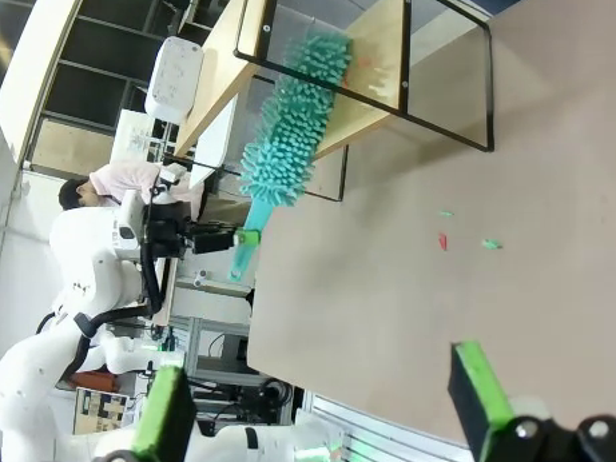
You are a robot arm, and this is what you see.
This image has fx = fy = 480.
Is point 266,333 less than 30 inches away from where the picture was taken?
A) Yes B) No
B)
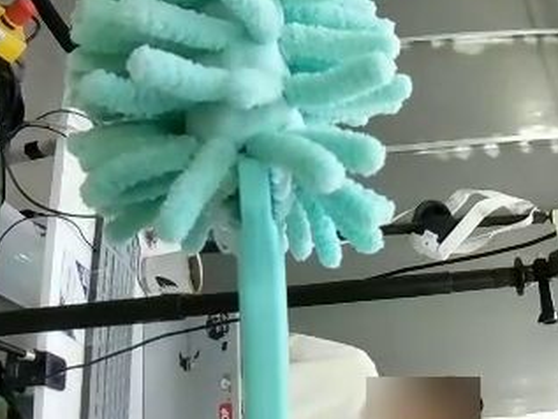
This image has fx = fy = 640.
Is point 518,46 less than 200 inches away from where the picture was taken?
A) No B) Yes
B)
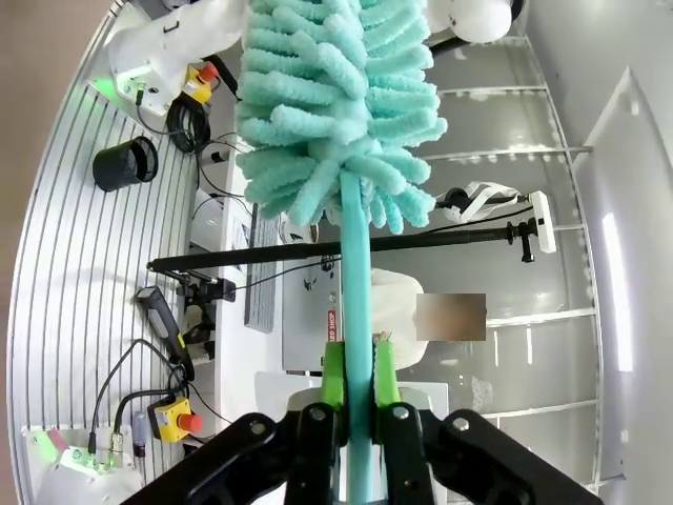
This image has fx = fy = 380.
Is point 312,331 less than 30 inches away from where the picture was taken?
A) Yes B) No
B)
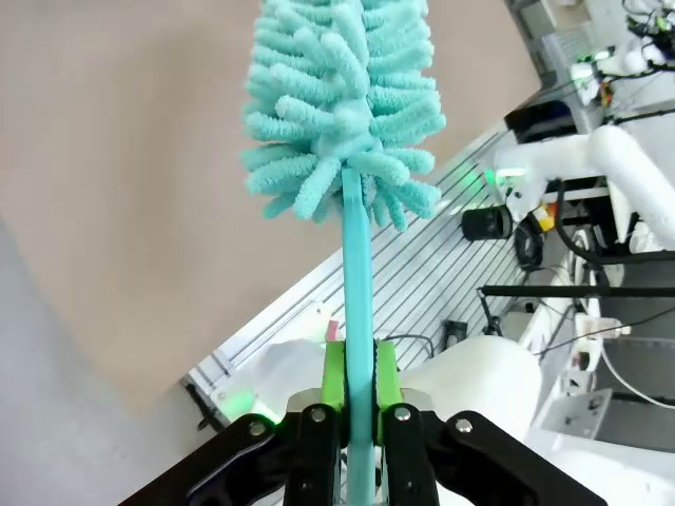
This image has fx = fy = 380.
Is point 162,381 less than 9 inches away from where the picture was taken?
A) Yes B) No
B)
